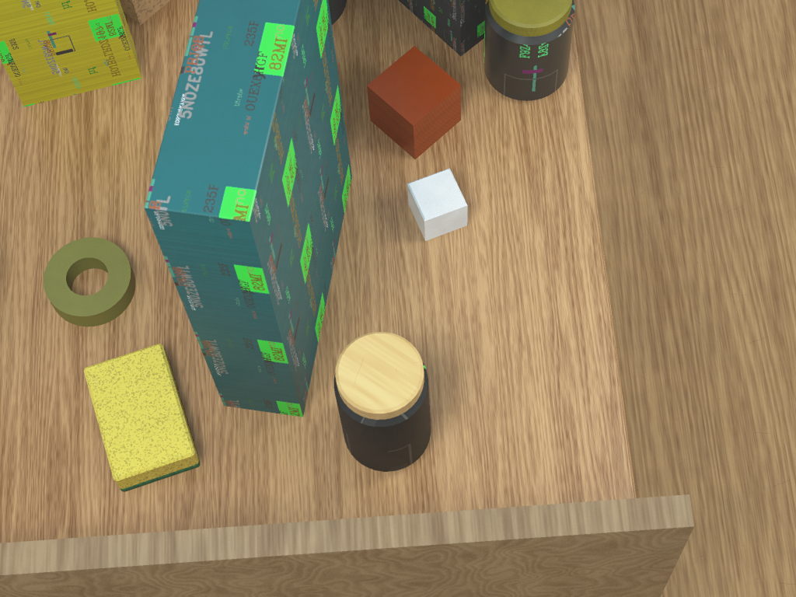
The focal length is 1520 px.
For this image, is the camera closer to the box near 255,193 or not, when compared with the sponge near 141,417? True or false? True
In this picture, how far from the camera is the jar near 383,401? About 98.5cm.
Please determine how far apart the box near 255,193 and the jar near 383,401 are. Approximately 20.5cm.
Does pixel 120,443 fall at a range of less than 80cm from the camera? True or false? False
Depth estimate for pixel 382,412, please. Somewhere near 98.4cm.
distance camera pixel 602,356 I'd estimate 112.1cm.
